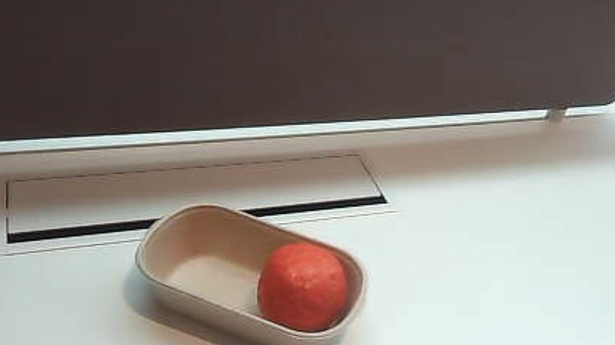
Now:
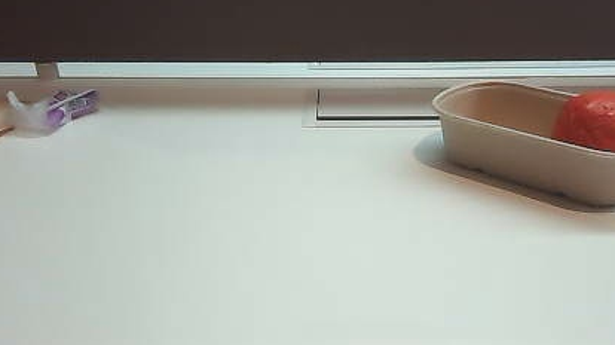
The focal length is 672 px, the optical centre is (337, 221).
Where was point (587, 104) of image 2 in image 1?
[287, 275]
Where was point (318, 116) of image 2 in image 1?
[8, 235]
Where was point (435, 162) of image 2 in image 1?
[145, 307]
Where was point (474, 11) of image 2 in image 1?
[176, 89]
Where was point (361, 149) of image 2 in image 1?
[63, 293]
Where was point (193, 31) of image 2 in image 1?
out of view
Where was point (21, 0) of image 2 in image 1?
out of view
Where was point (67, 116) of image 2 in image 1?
out of view
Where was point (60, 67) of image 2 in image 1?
out of view
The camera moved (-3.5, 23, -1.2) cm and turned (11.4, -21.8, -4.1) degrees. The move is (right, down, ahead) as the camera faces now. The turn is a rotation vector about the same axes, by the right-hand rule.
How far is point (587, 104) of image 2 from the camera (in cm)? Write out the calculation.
Match in image 1: (287, 275)
Lens distortion: small
With the camera's turn undone = (287, 275) rotated by (-11.4, 21.8, 4.1) degrees = (544, 427)
Shift in y = 427 - 104 = 323 px
Pixels from centre = 427 - 221 = 206 px
Depth = (focal length * move down - pixels from centre * move ahead) / shift = (672 * 23 - 206 * (-1.2)) / 323 = (15456 - (-247.2)) / 323 = 15703.2 / 323 = 48.6 cm
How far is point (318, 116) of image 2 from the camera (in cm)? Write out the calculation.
Match in image 1: (8, 235)
Lens distortion: small
With the camera's turn undone = (8, 235) rotated by (-11.4, 21.8, 4.1) degrees = (279, 351)
Shift in y = 351 - 116 = 235 px
Pixels from centre = 351 - 221 = 130 px
Depth = (focal length * move down - pixels from centre * move ahead) / shift = (672 * 23 - 130 * (-1.2)) / 235 = (15456 - (-156)) / 235 = 15612 / 235 = 66.4 cm
